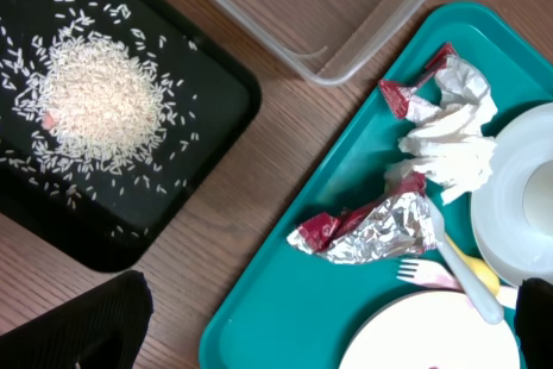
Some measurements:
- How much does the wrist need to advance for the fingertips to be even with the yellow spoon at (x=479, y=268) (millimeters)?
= 207
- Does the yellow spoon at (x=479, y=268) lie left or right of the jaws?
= right
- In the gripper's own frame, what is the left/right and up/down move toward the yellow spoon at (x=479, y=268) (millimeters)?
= right 136, then down 180
